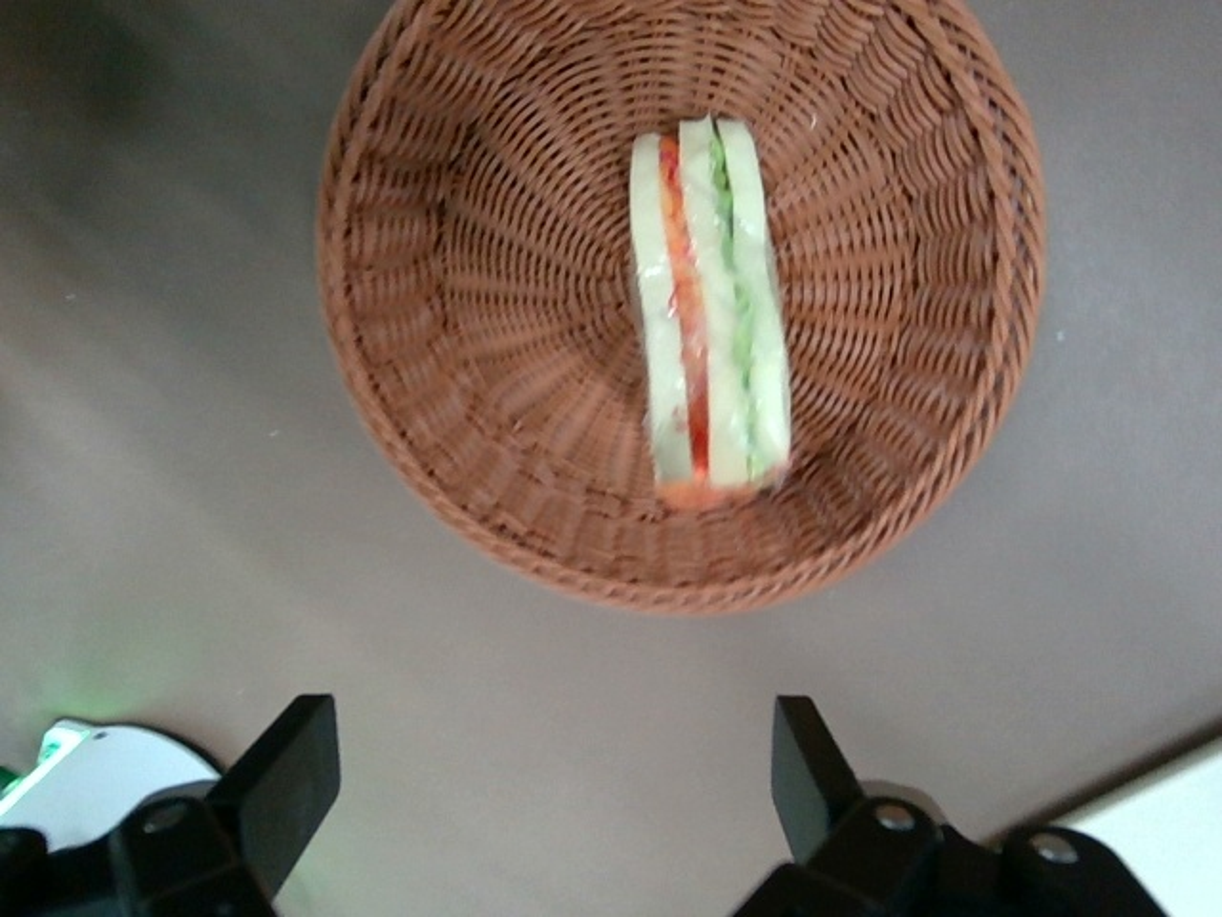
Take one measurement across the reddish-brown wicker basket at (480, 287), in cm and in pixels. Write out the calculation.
True size ~ 29.0 cm
Edge pixels: (323, 306), (1035, 306)
Size in pixels = 1035 - 323 = 712 px
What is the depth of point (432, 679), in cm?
48.0
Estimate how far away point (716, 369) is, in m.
0.25
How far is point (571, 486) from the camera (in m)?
0.39
